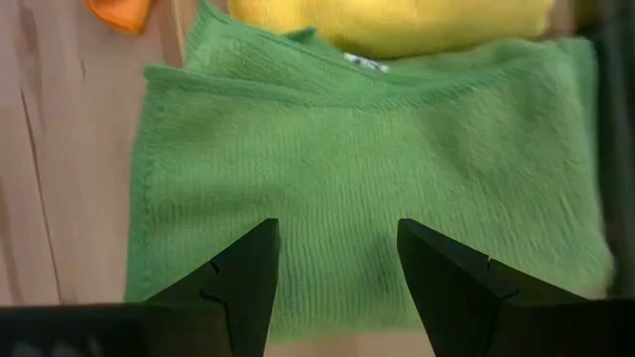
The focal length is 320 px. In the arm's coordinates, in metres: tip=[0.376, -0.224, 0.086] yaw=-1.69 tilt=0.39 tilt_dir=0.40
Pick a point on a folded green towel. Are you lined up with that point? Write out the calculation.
Folded green towel: at (367, 178)
Where the gripper would land: (354, 220)
Gap right in the image ≈ 0.005 m
Gap up in the image ≈ 0.018 m
Image right, in the arm's axes = (cos(yaw), sin(yaw)) = (cos(-1.69), sin(-1.69)) = (-0.119, -0.993)
Image up, in the arm's axes = (-sin(yaw), cos(yaw)) = (0.993, -0.119)
Move = gap right × image right + gap up × image up = 0.005 × (-0.119, -0.993) + 0.018 × (0.993, -0.119) = (0.017, -0.007) m
Target = tip + move = (0.376, -0.224) + (0.017, -0.007) = (0.393, -0.231) m
Length of the move = √(0.017² + (-0.007)²) = 0.018 m
Lined up (within 0.02 m)? 0.018 < 0.02, so yes
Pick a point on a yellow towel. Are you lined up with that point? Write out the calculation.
Yellow towel: at (398, 23)
Where the gripper would land: (354, 220)
Gap right in the image ≈ 0.018 m
Gap up in the image ≈ 0.091 m
Image right, in the arm's axes = (cos(yaw), sin(yaw)) = (cos(-1.69), sin(-1.69)) = (-0.119, -0.993)
Image up, in the arm's axes = (-sin(yaw), cos(yaw)) = (0.993, -0.119)
Move = gap right × image right + gap up × image up = 0.018 × (-0.119, -0.993) + 0.091 × (0.993, -0.119) = (0.088, -0.029) m
Target = tip + move = (0.376, -0.224) + (0.088, -0.029) = (0.464, -0.253) m
Length of the move = √(0.088² + (-0.029)²) = 0.093 m
Lined up (within 0.02 m)? 0.093 ≥ 0.02, so no
